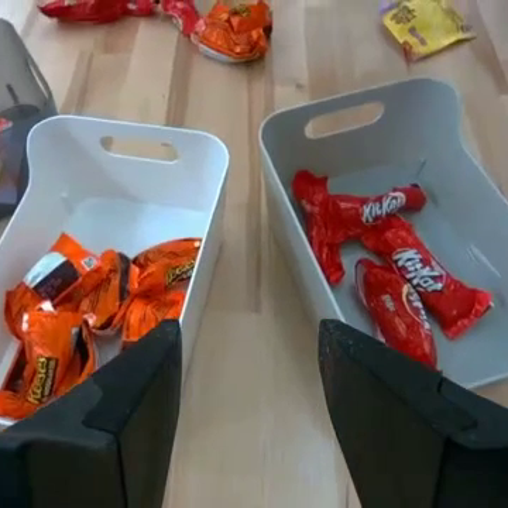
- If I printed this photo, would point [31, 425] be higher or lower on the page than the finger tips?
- Point [31, 425] is lower in the photo.
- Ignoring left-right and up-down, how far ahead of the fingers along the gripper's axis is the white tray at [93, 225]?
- Along the gripper's pointing direction, the white tray at [93, 225] lies ahead of the fingertips by 24.5 cm.
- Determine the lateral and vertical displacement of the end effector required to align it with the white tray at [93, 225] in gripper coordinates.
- The sideways and vertical offset from the gripper's axis to the white tray at [93, 225] is 10.1 cm to the left and 4.1 cm down.
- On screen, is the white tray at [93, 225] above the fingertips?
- Yes.
